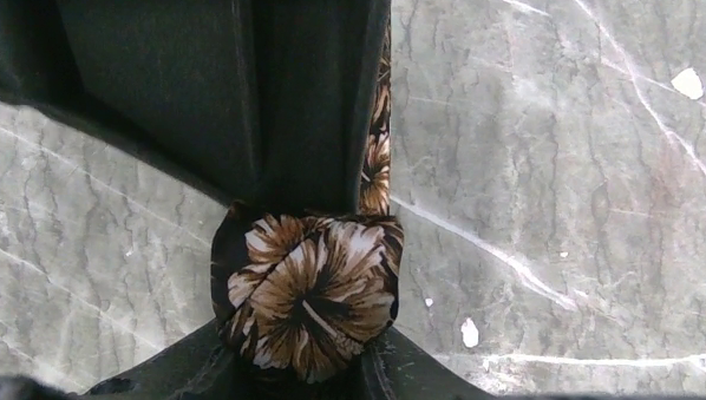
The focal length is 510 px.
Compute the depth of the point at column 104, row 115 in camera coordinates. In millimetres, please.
96 mm
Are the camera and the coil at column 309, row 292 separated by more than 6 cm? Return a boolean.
true
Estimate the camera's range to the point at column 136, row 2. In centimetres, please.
8.8 cm
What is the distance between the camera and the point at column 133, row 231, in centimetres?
15.8 cm
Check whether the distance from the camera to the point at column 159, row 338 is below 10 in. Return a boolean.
true
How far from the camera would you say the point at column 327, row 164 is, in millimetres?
114 mm
